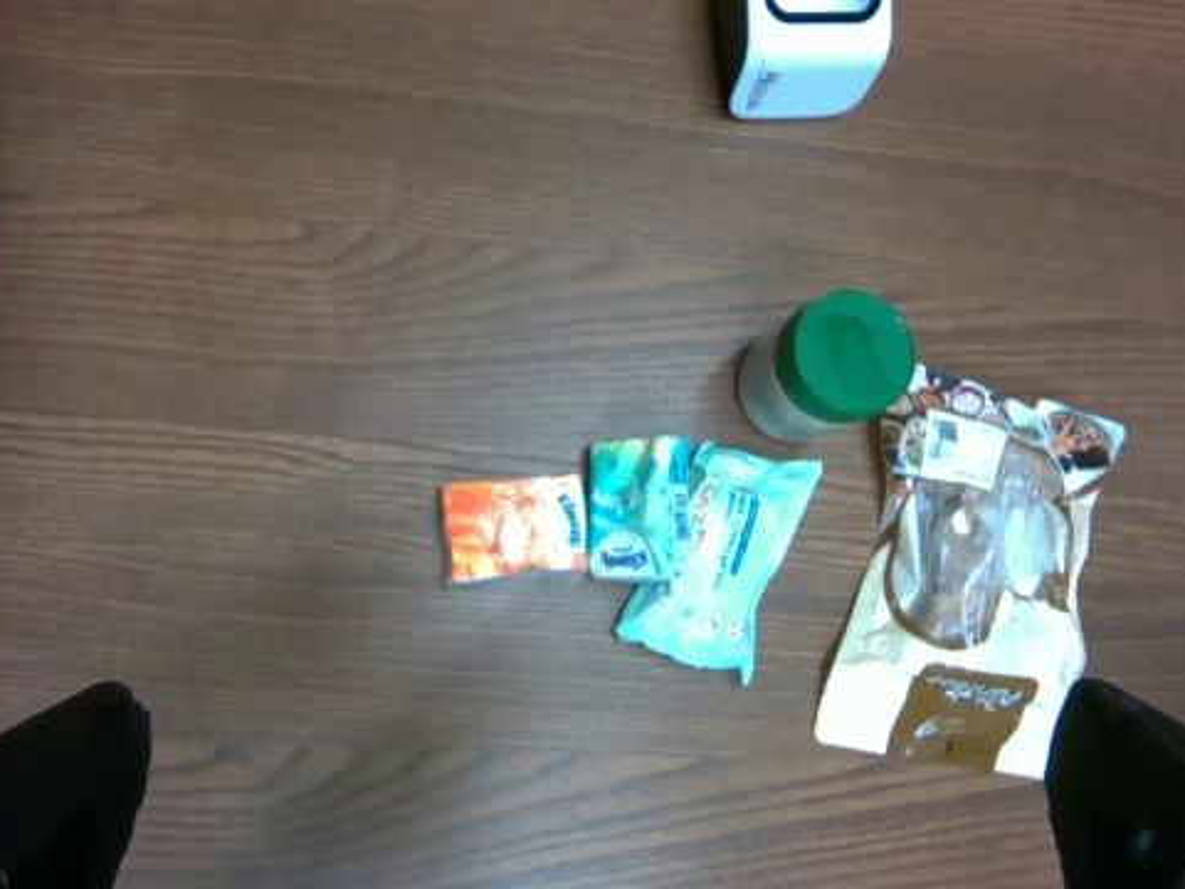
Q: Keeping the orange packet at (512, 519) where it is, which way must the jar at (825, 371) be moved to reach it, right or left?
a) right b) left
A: b)
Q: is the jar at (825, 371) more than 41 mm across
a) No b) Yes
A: b)
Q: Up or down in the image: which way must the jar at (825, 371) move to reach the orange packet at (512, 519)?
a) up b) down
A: b)
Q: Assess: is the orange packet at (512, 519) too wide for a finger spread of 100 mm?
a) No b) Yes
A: a)
